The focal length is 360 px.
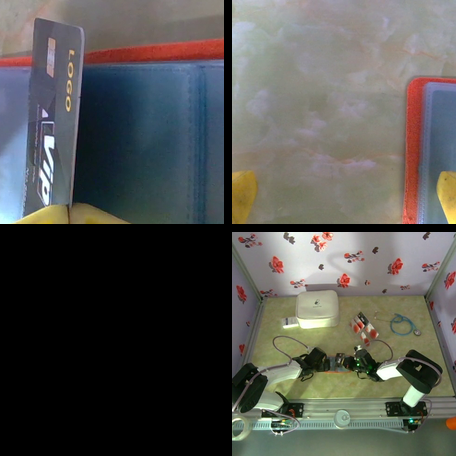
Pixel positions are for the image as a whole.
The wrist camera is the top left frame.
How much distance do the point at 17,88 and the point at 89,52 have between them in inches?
1.33

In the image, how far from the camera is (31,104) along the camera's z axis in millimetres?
117

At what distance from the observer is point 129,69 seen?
92 millimetres

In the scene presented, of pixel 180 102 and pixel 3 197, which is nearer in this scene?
pixel 180 102

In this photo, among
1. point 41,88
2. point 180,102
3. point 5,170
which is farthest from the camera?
point 5,170

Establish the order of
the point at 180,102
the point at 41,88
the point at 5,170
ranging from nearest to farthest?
the point at 180,102 < the point at 41,88 < the point at 5,170

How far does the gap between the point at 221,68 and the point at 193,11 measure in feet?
0.092

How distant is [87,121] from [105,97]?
0.011 meters

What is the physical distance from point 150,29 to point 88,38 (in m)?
0.026

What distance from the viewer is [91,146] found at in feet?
0.339

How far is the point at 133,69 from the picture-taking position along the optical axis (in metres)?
0.091

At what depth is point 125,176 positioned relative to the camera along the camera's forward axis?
0.314ft

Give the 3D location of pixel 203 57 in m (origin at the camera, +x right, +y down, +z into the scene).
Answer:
(0.023, -0.014, 0.094)

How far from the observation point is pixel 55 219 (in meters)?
0.083

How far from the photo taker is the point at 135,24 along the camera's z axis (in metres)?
0.111

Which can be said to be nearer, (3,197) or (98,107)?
(98,107)

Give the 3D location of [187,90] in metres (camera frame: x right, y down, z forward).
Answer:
(0.016, -0.005, 0.082)

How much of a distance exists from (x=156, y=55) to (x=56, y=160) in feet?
0.134

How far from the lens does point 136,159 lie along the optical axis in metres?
0.092

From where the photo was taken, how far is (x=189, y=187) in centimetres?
8.4

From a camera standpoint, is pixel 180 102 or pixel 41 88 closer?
pixel 180 102

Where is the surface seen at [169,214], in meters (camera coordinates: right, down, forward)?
(0.013, 0.024, 0.088)
